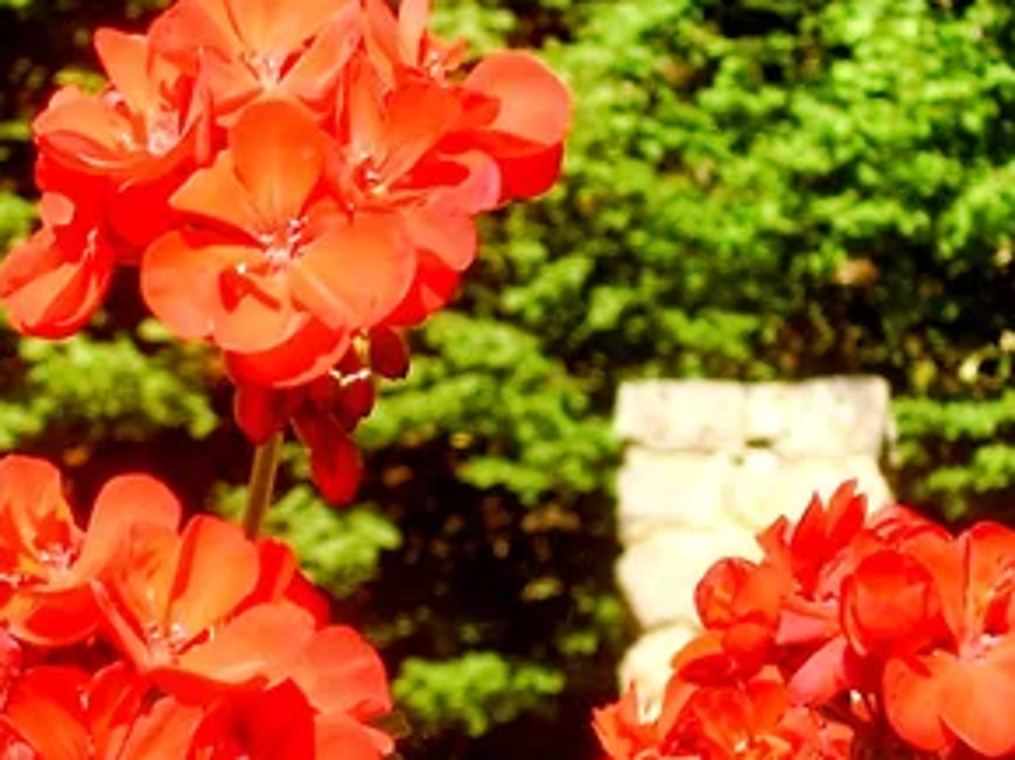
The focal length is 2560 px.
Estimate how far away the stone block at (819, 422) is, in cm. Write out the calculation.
Edge pixels: (747, 417), (891, 417)
True span ≈ 31.9 cm
Span in the image = 891 − 747 = 144 px
Depth = focal length × true span / span in the image = 2560 × 31.9 / 144 = 567.1 cm
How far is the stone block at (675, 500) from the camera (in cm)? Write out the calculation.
Edge pixels: (616, 494), (727, 494)
True span ≈ 25.0 cm
Span in the image = 727 − 616 = 111 px
Depth = focal length × true span / span in the image = 2560 × 25.0 / 111 = 576.6 cm
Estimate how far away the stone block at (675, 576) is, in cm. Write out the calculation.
Edge pixels: (620, 553), (755, 553)
True span ≈ 30.8 cm
Span in the image = 755 − 620 = 135 px
Depth = focal length × true span / span in the image = 2560 × 30.8 / 135 = 584.1 cm
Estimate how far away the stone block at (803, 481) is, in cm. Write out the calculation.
Edge pixels: (724, 503), (881, 469)
True span ≈ 35.9 cm
Span in the image = √((881 − 724)² + (503 − 469)²) = 161 px
Depth = focal length × true span / span in the image = 2560 × 35.9 / 161 = 570.8 cm
